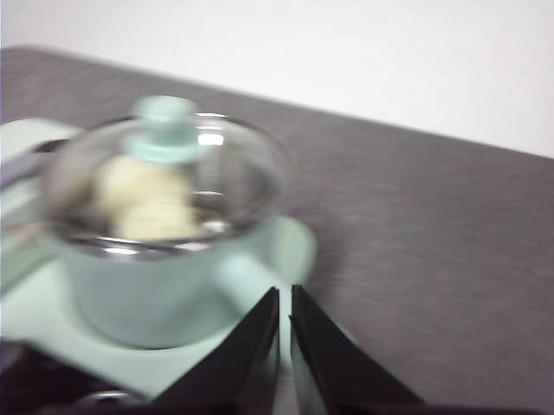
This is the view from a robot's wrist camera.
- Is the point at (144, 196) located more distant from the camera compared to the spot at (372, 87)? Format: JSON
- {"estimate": false}
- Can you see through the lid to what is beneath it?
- Yes, pale lumps are visible through the clear lid.
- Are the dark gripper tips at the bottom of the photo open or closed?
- Closed or nearly closed
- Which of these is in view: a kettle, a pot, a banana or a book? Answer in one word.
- Pot
